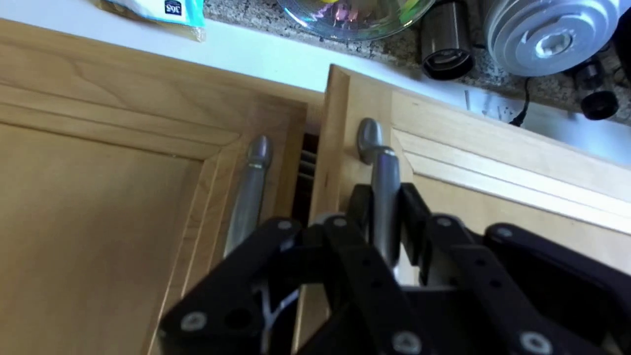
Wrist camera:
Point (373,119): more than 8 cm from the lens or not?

Yes.

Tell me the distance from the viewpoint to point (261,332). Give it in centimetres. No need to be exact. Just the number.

9

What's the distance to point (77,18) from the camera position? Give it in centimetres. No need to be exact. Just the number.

63

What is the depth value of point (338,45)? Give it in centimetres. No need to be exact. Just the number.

71

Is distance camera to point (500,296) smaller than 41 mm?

No.

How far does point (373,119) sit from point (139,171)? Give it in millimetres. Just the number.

137

